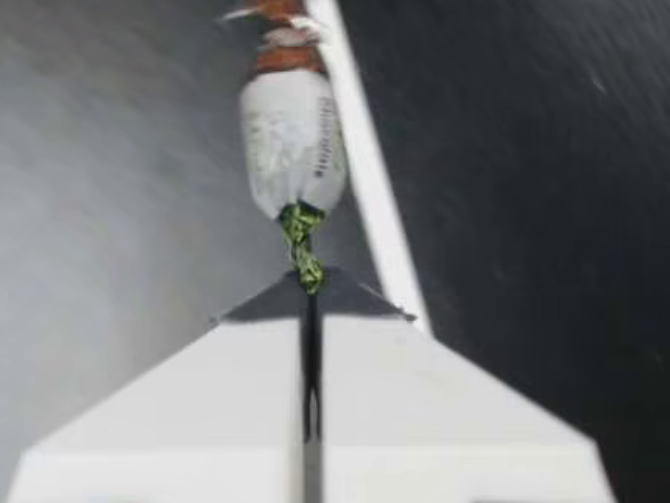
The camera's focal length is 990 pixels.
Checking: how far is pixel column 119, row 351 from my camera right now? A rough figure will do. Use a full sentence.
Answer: The camera is separated from pixel column 119, row 351 by 311 millimeters.
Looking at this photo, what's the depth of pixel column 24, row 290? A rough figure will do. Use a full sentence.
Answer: From the look of it, pixel column 24, row 290 is 320 millimeters from the camera.
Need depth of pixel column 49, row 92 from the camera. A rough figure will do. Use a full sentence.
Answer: In camera coordinates, pixel column 49, row 92 has a depth of 327 millimeters.
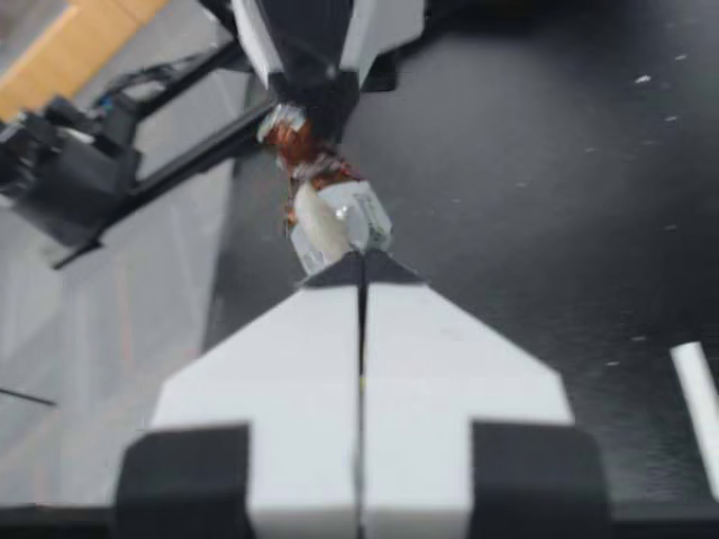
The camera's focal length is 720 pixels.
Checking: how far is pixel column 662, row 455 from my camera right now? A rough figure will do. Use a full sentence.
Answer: The camera is separated from pixel column 662, row 455 by 278 millimeters.
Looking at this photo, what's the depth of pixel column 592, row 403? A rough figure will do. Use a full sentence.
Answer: From the look of it, pixel column 592, row 403 is 306 millimeters from the camera.
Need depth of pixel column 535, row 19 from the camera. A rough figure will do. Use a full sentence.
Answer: In camera coordinates, pixel column 535, row 19 has a depth of 478 millimeters.
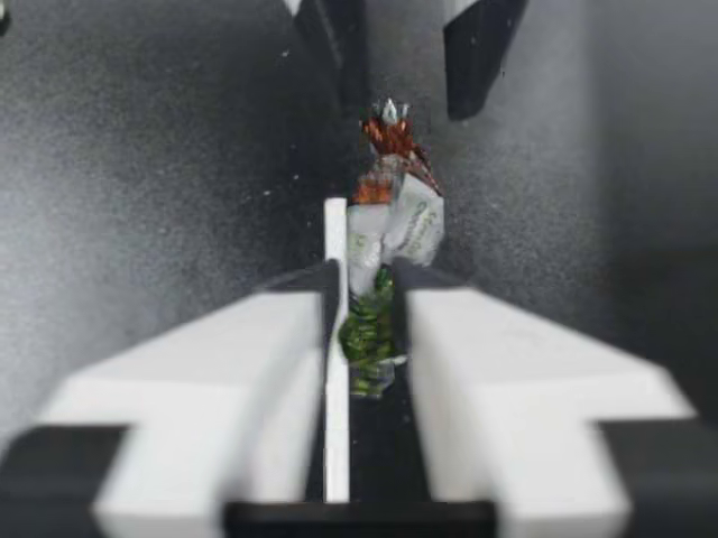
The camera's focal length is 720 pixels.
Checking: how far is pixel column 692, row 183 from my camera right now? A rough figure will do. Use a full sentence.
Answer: The camera is separated from pixel column 692, row 183 by 339 millimeters.
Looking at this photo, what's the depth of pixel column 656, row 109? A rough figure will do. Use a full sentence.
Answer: From the look of it, pixel column 656, row 109 is 349 millimeters from the camera.
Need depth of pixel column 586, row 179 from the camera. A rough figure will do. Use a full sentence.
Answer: In camera coordinates, pixel column 586, row 179 has a depth of 335 millimeters.
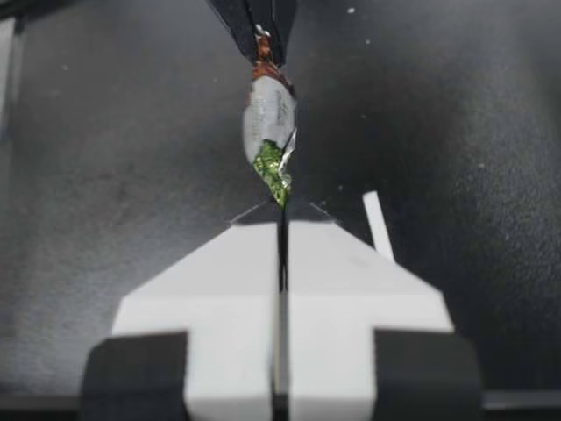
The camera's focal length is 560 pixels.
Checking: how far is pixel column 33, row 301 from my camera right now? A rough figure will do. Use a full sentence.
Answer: The camera is separated from pixel column 33, row 301 by 412 millimeters.
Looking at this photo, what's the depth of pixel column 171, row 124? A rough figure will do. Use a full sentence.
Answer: From the look of it, pixel column 171, row 124 is 445 millimeters from the camera.
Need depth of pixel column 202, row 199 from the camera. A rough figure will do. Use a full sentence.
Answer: In camera coordinates, pixel column 202, row 199 has a depth of 405 millimeters.
